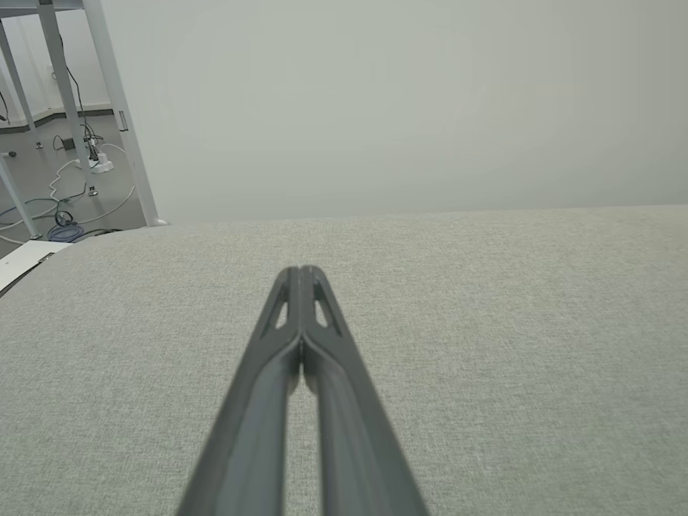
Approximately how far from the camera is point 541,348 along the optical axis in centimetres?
29.1

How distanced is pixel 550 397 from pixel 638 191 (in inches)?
26.77

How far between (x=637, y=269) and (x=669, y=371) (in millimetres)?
126

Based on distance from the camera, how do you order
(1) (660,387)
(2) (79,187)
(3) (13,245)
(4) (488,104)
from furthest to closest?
(2) (79,187) → (3) (13,245) → (4) (488,104) → (1) (660,387)

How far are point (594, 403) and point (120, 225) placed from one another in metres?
1.41

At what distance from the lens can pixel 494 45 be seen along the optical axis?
604 millimetres

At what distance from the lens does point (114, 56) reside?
22.09 inches

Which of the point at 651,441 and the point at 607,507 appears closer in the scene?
the point at 607,507

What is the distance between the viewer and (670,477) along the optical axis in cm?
22.1

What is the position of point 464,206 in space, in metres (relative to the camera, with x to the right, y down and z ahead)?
(0.222, -0.098, 0.755)

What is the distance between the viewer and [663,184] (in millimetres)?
760

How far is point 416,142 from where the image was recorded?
0.68m

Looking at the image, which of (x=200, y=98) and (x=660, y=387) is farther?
(x=200, y=98)

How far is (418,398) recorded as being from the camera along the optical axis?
25.4 cm

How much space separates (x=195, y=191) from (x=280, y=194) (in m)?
0.17

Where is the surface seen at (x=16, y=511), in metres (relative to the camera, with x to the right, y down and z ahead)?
(-0.183, 0.145, 0.185)

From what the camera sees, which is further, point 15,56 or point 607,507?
point 15,56

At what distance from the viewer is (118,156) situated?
6.128ft

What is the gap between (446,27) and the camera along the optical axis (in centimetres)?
58.2

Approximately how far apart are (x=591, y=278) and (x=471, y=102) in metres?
0.40

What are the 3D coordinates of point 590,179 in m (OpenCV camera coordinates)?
(0.437, -0.140, 0.742)

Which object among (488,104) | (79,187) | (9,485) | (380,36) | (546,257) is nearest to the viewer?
(9,485)

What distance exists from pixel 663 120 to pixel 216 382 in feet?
2.67
